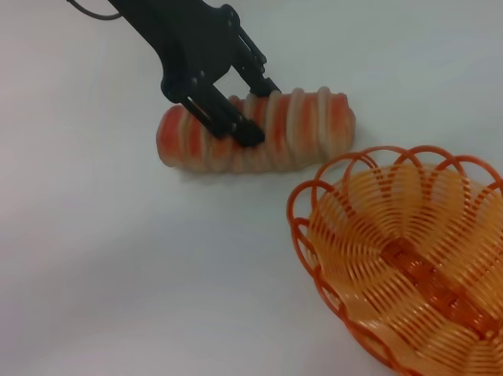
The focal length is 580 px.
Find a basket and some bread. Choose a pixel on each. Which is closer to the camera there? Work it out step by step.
Basket: at (448, 272), depth: about 31.9 cm
Bread: at (301, 120), depth: about 39.1 cm
Compare the depths: 31.9 < 39.1
Answer: basket
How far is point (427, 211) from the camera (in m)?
0.345
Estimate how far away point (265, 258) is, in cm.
35.9
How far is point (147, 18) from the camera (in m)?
0.325
